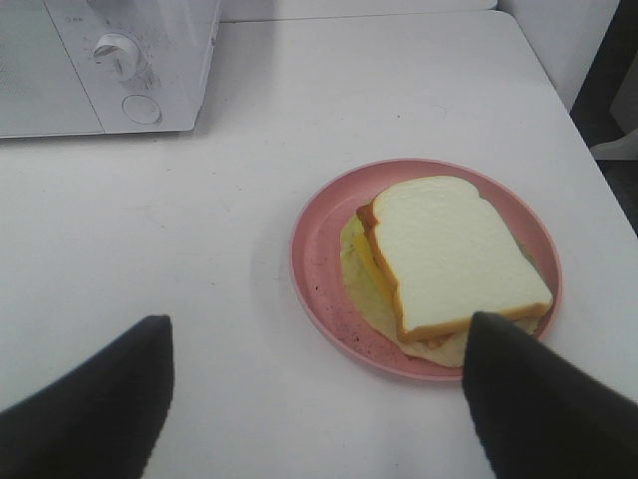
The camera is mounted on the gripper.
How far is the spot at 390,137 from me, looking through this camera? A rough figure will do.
That's 21 in.
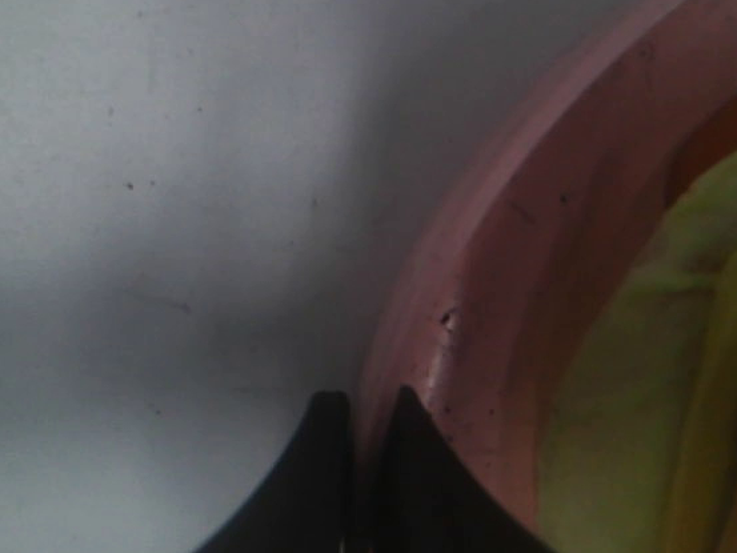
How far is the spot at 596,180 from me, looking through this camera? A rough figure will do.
That's 4 in.
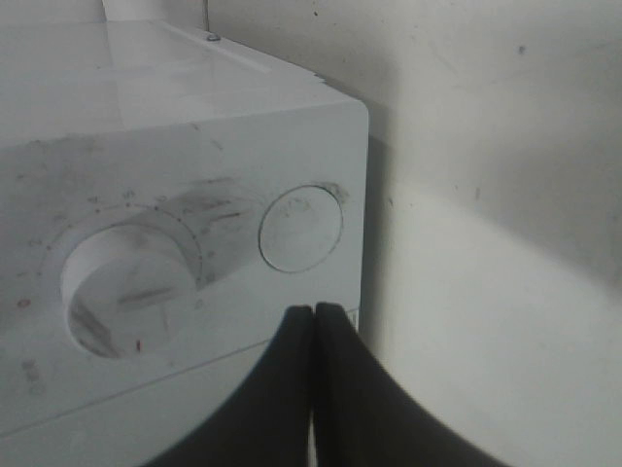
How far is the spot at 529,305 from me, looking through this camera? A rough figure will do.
That's 6 in.
